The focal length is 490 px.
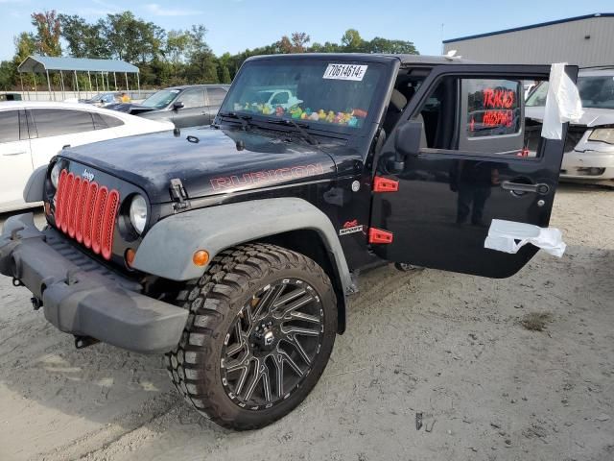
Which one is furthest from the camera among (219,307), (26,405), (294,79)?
(294,79)

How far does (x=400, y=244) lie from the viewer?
3.13m

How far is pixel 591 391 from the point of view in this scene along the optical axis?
112 inches

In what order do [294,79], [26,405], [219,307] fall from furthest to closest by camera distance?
[294,79], [26,405], [219,307]

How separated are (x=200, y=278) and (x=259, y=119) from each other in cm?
164

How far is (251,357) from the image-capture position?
8.04 ft

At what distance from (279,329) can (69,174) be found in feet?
5.22

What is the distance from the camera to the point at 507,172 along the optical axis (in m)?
2.86

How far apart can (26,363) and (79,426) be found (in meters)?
0.81

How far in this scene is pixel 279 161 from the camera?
2.71 metres

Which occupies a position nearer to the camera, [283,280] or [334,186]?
[283,280]

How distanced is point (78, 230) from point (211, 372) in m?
1.19

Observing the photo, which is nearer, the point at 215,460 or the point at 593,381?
the point at 215,460

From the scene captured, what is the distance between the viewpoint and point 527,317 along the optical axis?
3730mm

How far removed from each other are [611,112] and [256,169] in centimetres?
702

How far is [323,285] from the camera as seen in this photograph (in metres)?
2.59

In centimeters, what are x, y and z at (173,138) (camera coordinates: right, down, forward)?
(-89, -61, 324)

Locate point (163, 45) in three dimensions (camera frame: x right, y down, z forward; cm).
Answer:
(-2018, -2598, 6838)

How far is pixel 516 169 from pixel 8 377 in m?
3.28

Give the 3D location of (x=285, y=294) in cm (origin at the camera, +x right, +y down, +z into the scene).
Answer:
(-11, 33, 253)

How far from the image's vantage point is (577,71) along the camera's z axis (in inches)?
108

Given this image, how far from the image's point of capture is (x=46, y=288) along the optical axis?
2.28 meters

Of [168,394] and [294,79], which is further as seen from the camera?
[294,79]
